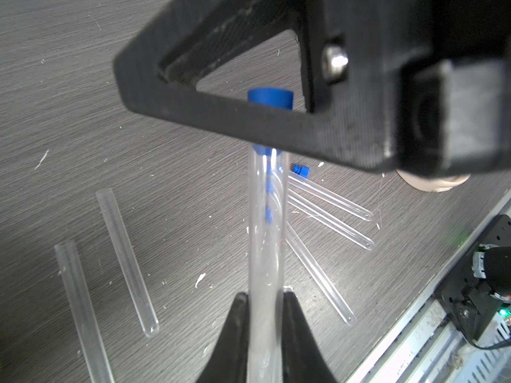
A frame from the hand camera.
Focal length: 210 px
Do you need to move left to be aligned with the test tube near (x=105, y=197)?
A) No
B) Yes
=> B
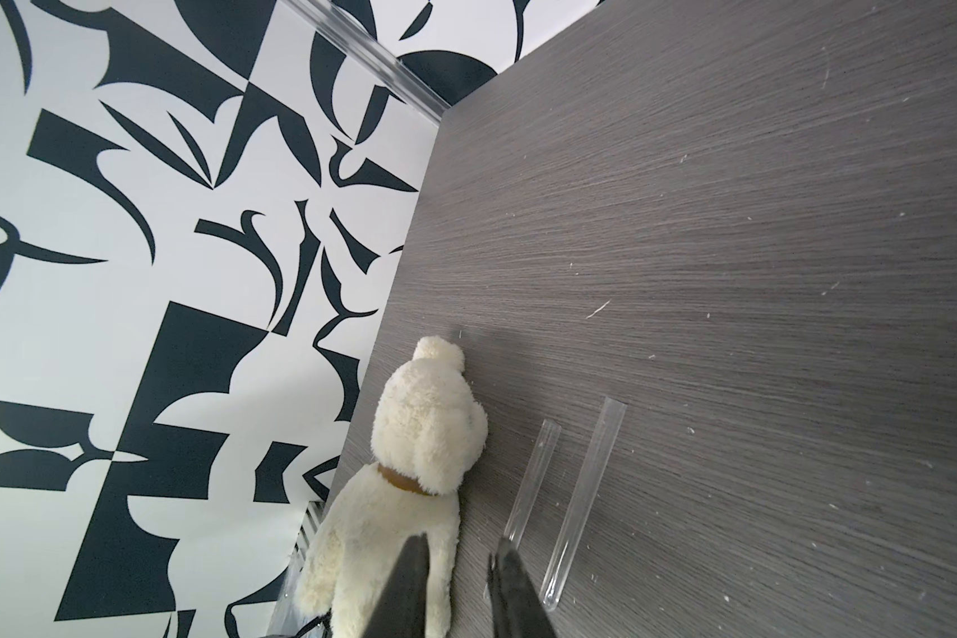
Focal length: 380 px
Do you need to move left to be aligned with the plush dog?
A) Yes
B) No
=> A
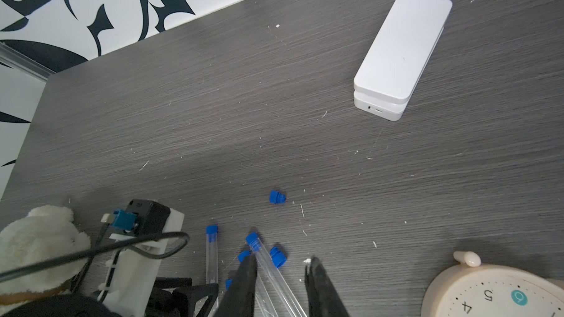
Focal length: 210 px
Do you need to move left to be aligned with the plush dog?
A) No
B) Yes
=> B
